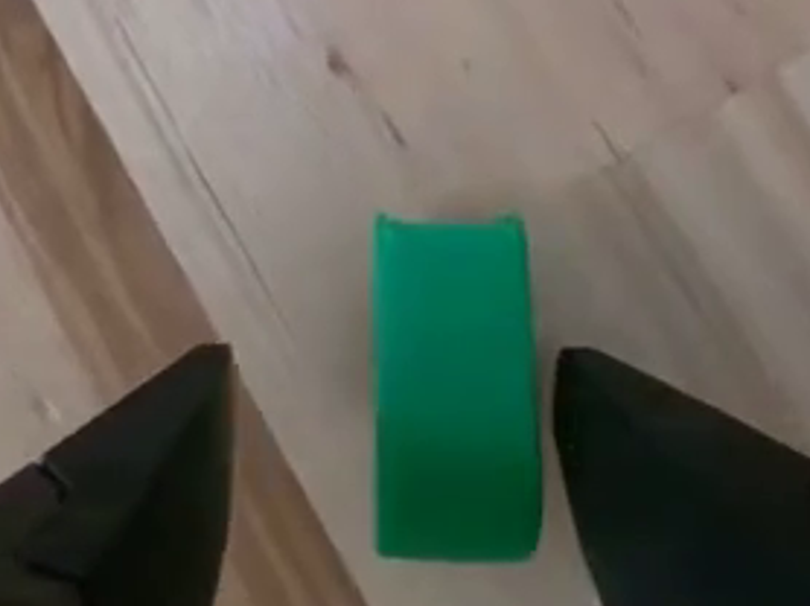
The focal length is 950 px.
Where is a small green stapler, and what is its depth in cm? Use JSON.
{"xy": [455, 388], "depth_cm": 10.1}
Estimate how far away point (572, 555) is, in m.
0.116
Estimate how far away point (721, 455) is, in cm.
7.8
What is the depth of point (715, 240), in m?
0.118
